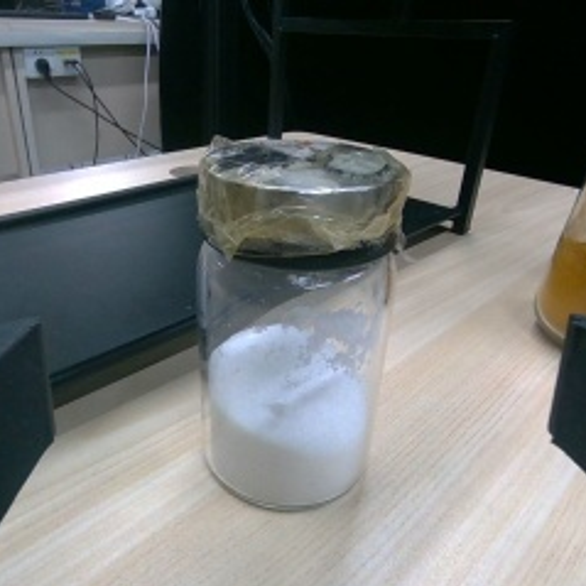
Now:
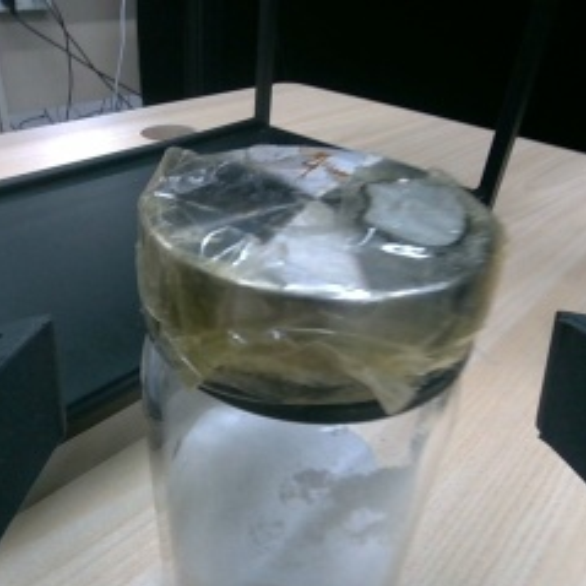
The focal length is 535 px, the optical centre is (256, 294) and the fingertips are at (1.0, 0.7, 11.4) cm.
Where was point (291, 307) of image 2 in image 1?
[285, 196]
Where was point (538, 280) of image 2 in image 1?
[505, 275]
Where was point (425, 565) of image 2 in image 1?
[393, 453]
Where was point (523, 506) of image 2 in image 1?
[474, 418]
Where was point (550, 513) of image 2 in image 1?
[494, 423]
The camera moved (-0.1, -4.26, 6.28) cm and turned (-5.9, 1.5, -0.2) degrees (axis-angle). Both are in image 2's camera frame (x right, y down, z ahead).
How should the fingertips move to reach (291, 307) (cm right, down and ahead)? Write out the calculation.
In image 1: (285, 196)
Lens distortion: small
Corrected for the turn = (285, 196) rotated by (5.9, -1.5, 0.2) degrees = (272, 138)
Disparity in y = 138 - 307 = -169 px
Pixels from centre = 138 - 294 = -156 px
Depth = (focal length * move down - pixels from centre * move ahead) / disparity = (535 * (-4.26) - (-156) * 6.28) / (-169) = (-2279.1 - (-979.68)) / (-169) = -1299.42 / (-169) = 7.7 cm
Right of the camera = (x - centre x) * depth / focal length = (291 - 256) * 7.7 / 535 = 0.5 cm
Down from the camera = (y - centre y) * depth / focal length = (307 - 294) * 7.7 / 535 = 0.2 cm
From the fingertips = (right, down, depth) - fingertips = (0.5, 0.2, 7.7) - (1.0, 0.7, 11.4) = (-0.5, -0.5, -3.7) cm
Would the fingertips close on that exact spot? maybe
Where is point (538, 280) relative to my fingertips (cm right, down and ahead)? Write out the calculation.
In image 1: (505, 275)
Lens distortion: small
Corrected for the turn = (505, 275) rotated by (5.9, -1.5, 0.2) degrees = (490, 221)
Disparity in y = 221 - 280 = -59 px
Pixels from centre = 221 - 294 = -73 px
Depth = (focal length * move down - pixels from centre * move ahead) / disparity = (535 * (-4.26) - (-73) * 6.28) / (-59) = (-2279.1 - (-458.44)) / (-59) = -1820.66 / (-59) = 30.9 cm
Right of the camera = (x - centre x) * depth / focal length = (538 - 256) * 30.9 / 535 = 16.3 cm
Down from the camera = (y - centre y) * depth / focal length = (280 - 294) * 30.9 / 535 = -0.8 cm
From the fingertips = (right, down, depth) - fingertips = (16.3, -0.8, 30.9) - (1.0, 0.7, 11.4) = (15.3, -1.5, 19.5) cm
Would the fingertips close on that exact spot? no
